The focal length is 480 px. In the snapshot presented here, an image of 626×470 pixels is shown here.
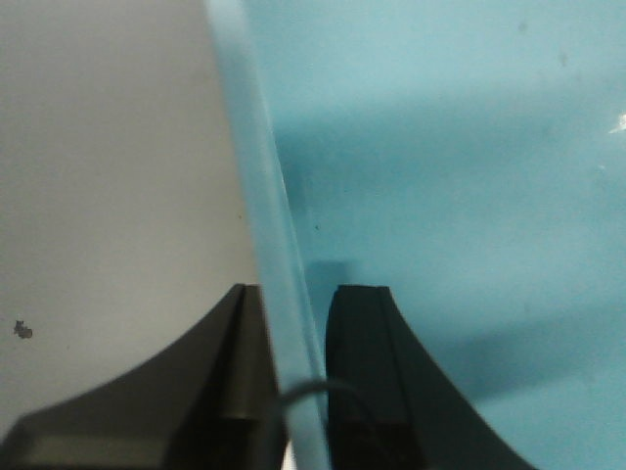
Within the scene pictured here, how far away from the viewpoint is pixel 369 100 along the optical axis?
0.163 m

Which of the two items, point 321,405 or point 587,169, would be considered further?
point 587,169

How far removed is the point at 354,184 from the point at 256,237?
2.08 inches

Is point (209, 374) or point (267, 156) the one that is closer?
point (209, 374)

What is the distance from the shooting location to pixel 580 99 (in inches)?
6.48

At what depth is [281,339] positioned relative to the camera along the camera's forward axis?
0.263 ft

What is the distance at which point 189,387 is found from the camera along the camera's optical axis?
2.76 inches

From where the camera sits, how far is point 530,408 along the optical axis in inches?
6.43

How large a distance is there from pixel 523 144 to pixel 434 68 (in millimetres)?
40

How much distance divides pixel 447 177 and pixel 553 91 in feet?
0.152

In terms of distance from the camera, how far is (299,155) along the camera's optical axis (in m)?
0.167

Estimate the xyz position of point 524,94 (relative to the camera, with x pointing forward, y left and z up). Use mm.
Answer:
(164, -75, 40)

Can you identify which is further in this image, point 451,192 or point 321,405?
point 451,192

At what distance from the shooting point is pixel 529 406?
0.536 feet

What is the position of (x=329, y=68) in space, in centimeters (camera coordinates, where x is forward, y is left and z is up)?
(16.3, -0.9, 4.9)

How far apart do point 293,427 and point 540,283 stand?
12.0cm

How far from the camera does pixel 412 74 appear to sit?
6.39 inches

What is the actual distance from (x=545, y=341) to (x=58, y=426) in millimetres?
153

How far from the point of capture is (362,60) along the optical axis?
16.2cm

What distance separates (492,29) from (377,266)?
8.8 centimetres

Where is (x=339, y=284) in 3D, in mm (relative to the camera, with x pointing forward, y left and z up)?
(165, -13, -25)
